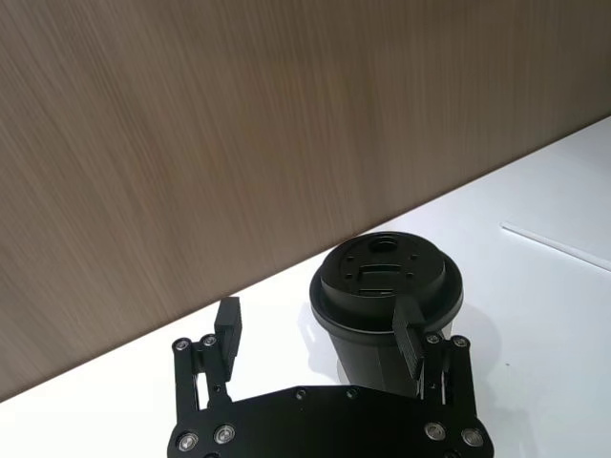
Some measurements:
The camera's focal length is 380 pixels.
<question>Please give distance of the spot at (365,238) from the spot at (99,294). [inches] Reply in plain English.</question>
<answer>They're about 10.1 inches apart.</answer>
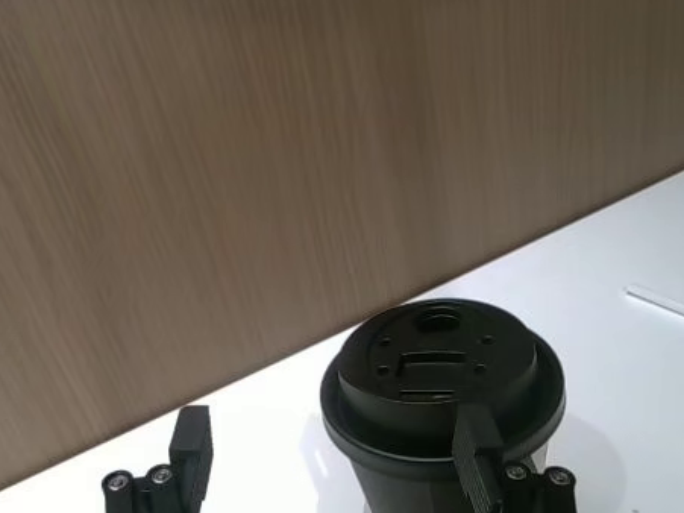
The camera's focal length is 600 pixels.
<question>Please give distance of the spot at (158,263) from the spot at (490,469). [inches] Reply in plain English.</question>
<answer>They're about 10.1 inches apart.</answer>
